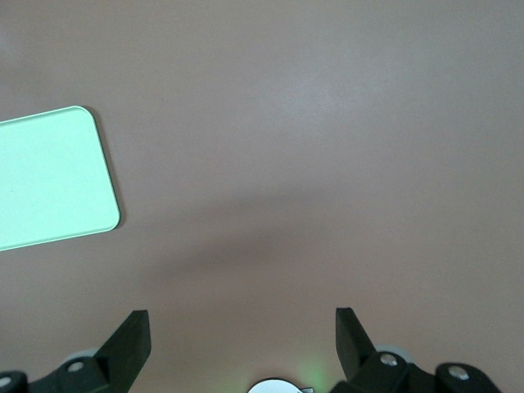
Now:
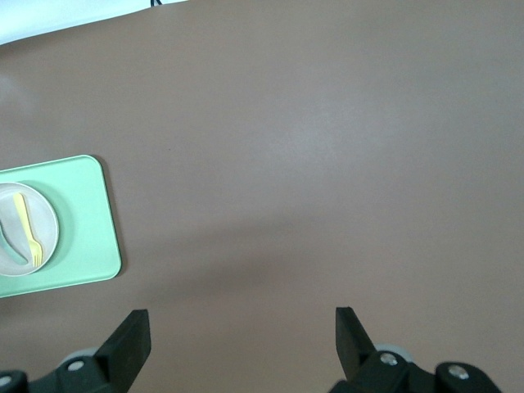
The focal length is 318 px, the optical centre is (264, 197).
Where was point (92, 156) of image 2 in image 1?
[84, 107]
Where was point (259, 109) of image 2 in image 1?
[253, 54]
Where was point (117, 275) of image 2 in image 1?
[116, 227]
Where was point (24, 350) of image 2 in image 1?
[31, 301]
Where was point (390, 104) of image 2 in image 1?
[390, 46]
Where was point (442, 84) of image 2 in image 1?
[446, 23]
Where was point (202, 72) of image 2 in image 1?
[193, 14]
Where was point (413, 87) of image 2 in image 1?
[416, 27]
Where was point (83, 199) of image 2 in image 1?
[77, 152]
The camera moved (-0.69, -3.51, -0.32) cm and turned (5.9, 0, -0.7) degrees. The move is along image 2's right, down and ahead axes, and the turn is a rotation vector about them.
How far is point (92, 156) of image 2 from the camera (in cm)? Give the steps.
Match in image 1: (84, 107)
Lens distortion: small
Corrected for the turn = (84, 107) rotated by (-5.9, 0, 0.7) degrees = (89, 139)
Parallax in y = 139 − 156 = -17 px
Pixels from centre = 139 − 197 = -58 px
Depth = (focal length × move down − pixels from centre × move ahead) ÷ parallax = (318 × (-3.51) − (-58) × (-0.32)) ÷ (-17) = (-1116.18 − 18.56) ÷ (-17) = -1134.74 ÷ (-17) = 66.7 cm
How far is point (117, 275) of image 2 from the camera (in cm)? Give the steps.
Match in image 1: (116, 227)
Lens distortion: small
Corrected for the turn = (116, 227) rotated by (-5.9, 0, 0.7) degrees = (113, 259)
Parallax in y = 259 − 275 = -16 px
Pixels from centre = 259 − 197 = 62 px
Depth = (focal length × move down − pixels from centre × move ahead) ÷ parallax = (318 × (-3.51) − 62 × (-0.32)) ÷ (-16) = (-1116.18 − (-19.84)) ÷ (-16) = -1096.34 ÷ (-16) = 68.5 cm
